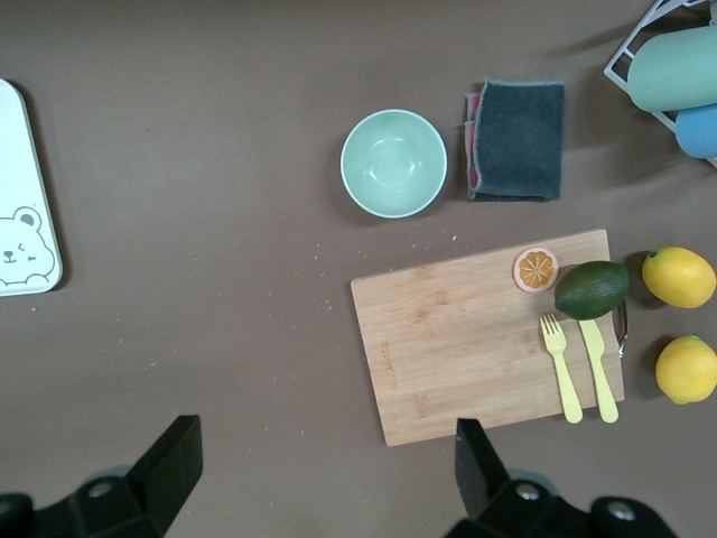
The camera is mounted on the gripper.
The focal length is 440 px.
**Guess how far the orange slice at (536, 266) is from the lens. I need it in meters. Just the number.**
0.541

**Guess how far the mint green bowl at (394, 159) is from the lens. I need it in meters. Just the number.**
0.524

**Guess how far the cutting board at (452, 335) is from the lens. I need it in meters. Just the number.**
0.562

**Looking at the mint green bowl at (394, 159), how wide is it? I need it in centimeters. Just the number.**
11.9

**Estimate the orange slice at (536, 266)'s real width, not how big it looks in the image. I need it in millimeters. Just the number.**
55

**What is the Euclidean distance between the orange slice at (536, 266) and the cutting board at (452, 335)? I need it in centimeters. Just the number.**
13.7

